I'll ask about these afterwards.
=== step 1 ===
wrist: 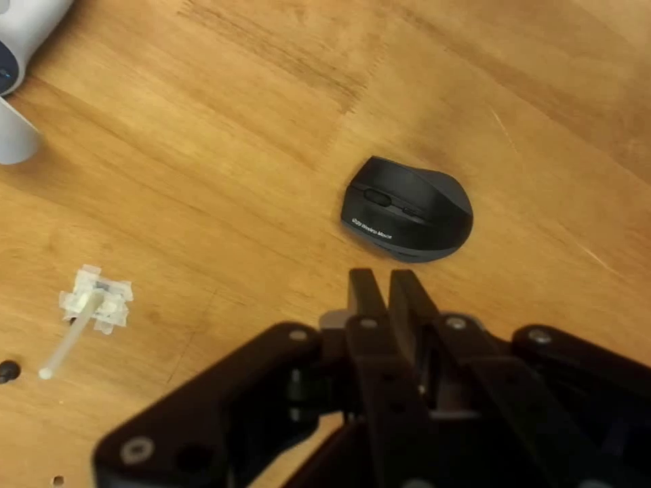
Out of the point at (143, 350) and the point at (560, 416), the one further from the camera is the point at (143, 350).
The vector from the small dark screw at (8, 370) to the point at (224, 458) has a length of 337 mm.
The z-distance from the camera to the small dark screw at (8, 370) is 342 mm.
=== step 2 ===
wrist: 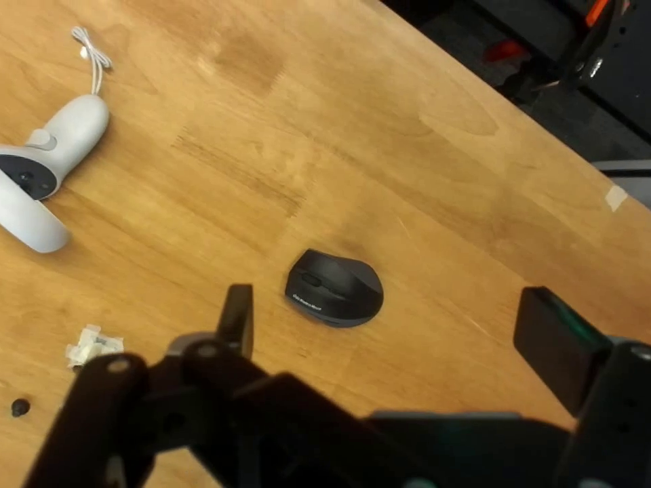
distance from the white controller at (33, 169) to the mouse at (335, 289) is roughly 281 mm
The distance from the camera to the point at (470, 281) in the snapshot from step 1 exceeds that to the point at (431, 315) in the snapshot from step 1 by 277 mm.
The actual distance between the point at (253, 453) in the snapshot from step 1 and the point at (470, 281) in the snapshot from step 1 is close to 337 mm.
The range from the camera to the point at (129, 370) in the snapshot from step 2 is 103 mm.
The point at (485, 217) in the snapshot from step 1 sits 405 mm from the camera.
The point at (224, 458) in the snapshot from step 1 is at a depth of 85 mm.
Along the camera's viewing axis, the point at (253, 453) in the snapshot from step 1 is 105 mm out.
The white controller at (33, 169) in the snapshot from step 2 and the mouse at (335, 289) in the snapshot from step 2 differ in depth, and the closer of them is the white controller.
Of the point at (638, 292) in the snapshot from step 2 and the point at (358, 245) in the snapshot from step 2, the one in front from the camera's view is the point at (358, 245) in the snapshot from step 2.
